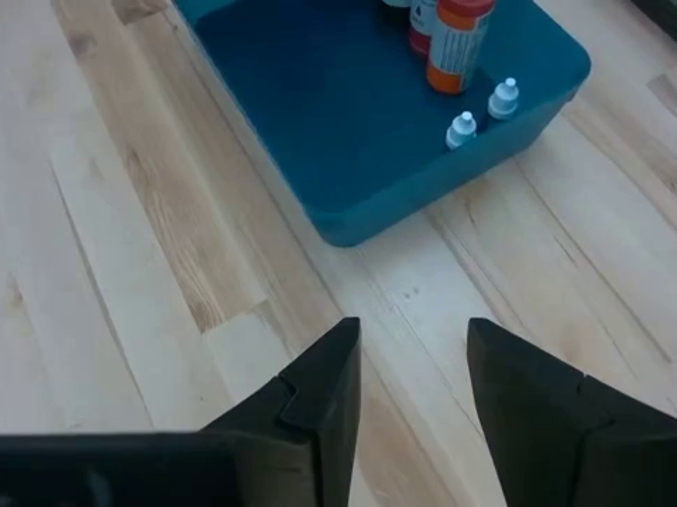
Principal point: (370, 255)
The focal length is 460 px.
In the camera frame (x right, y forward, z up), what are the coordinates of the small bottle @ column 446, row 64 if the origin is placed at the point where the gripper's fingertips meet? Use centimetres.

(4.0, 19.7, 14.7)

